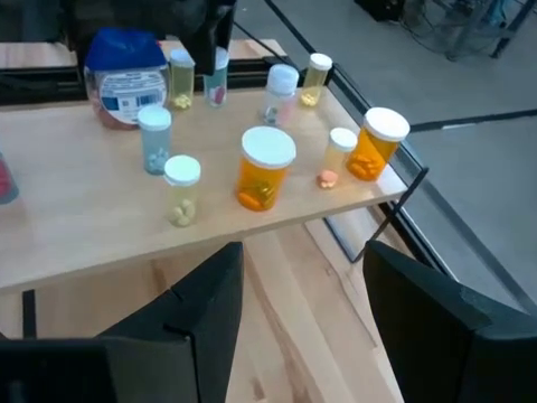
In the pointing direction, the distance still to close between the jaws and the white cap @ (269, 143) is 19.6 centimetres.
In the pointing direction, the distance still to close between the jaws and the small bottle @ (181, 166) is 16.2 centimetres.
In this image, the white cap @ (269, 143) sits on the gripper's left.
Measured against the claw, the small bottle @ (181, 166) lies left.
